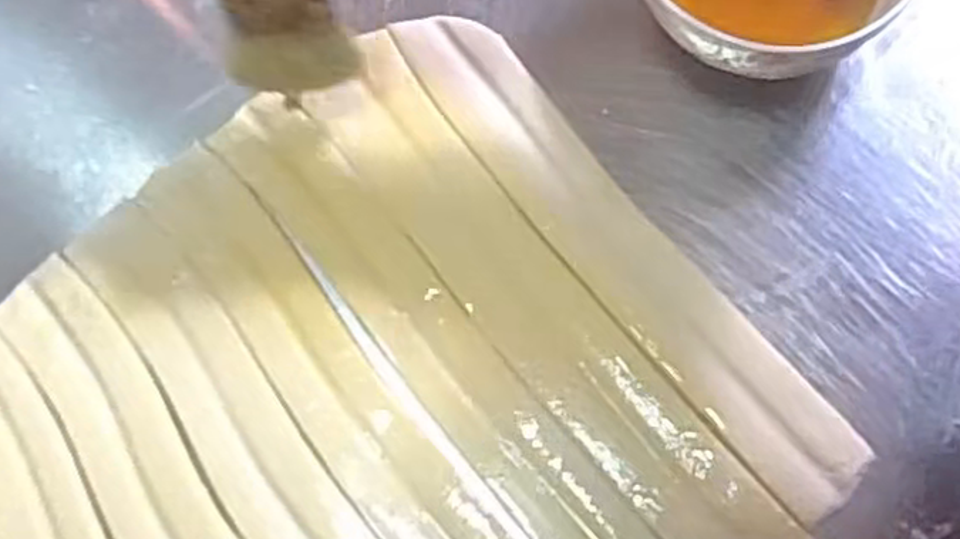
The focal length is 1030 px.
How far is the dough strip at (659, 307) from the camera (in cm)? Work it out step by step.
Endpoints: (414, 22), (846, 500)
Actual size ≈ 31.7 cm
Apparent size = √((846 - 414)² + (500 - 22)²) = 644 px
Distance from the camera = focal length · actual size / apparent size = 1030 · 31.7 / 644 = 50.7 cm
